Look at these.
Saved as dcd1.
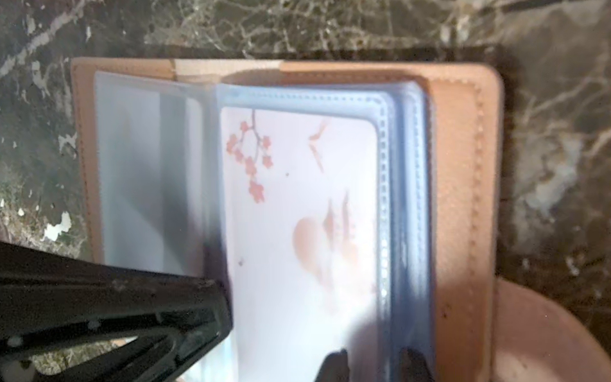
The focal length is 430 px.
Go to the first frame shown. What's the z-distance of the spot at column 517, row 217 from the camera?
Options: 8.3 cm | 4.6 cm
8.3 cm

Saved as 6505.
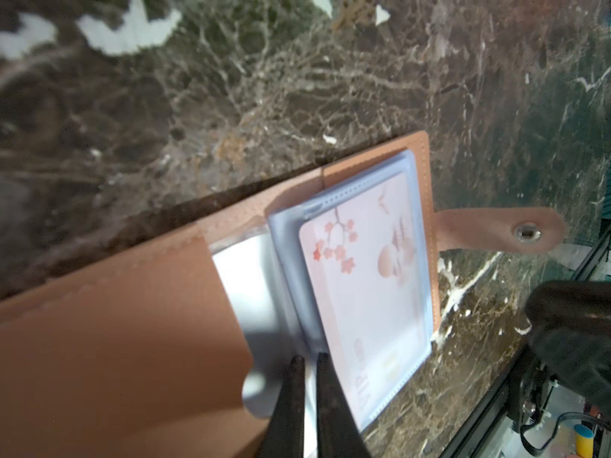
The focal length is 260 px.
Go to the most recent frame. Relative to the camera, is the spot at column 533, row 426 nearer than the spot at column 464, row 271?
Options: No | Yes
No

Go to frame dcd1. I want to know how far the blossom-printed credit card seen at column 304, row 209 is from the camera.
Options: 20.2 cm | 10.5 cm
10.5 cm

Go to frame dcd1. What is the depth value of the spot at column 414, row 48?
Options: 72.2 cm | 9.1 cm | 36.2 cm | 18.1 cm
9.1 cm

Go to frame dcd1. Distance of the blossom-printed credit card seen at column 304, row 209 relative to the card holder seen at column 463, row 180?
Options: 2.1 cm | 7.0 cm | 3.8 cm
3.8 cm

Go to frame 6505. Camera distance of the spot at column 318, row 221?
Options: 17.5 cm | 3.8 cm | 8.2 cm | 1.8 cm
8.2 cm

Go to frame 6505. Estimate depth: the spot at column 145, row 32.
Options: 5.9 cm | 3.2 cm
5.9 cm

